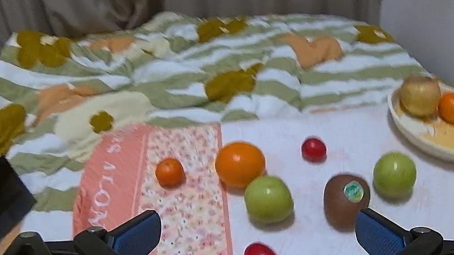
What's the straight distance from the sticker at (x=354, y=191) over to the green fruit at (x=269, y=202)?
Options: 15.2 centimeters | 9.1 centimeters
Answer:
9.1 centimeters
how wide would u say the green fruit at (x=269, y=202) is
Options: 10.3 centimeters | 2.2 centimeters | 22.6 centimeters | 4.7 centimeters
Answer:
4.7 centimeters
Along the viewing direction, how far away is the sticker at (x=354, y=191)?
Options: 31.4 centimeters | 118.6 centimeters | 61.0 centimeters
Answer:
31.4 centimeters
